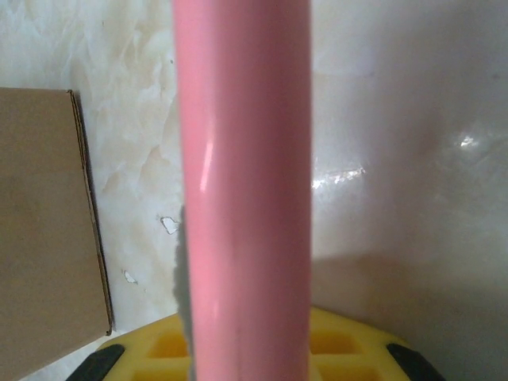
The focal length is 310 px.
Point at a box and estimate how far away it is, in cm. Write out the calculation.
Pixel: (55, 309)
Endpoints: (55, 90), (55, 359)
Span in pixels = 359 − 90 = 269 px
Real span ≈ 12.9 cm
Depth = focal length × real span ÷ span in pixels = 310 × 12.9 ÷ 269 = 14.9 cm
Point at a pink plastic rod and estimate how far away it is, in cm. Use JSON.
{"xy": [244, 49], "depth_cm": 3.7}
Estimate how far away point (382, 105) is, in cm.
6.4
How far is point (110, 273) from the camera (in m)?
0.166
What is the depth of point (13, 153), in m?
0.132
